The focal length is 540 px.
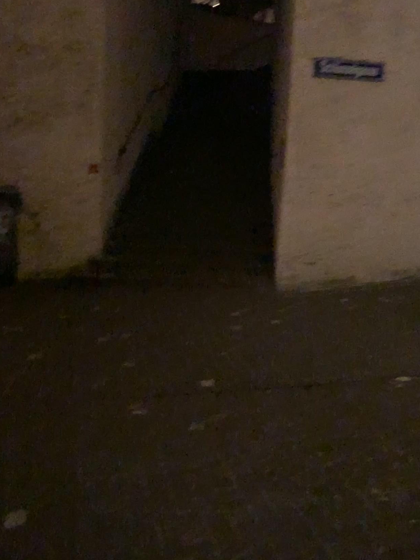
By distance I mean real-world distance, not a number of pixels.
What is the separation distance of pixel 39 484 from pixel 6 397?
1.33 metres

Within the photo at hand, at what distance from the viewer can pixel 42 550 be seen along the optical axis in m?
2.14

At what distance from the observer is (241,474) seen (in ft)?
9.13

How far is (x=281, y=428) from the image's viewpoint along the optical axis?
11.0ft

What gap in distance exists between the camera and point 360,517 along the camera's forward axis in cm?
242

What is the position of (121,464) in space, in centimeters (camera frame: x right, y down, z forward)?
(-47, 98, 288)

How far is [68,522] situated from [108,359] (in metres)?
2.34

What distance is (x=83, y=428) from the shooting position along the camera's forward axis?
11.0 feet

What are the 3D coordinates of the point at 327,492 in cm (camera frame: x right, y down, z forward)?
(57, 102, 262)

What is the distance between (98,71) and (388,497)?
7.62ft

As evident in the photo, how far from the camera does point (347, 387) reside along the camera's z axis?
4004 mm

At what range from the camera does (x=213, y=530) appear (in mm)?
2295

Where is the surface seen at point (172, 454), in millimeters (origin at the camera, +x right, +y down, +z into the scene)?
(-210, 969, 3009)

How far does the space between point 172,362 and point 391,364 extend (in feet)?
5.92

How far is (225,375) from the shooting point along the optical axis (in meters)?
4.34

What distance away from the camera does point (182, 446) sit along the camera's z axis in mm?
3102

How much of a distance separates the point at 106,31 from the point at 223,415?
93.6 inches
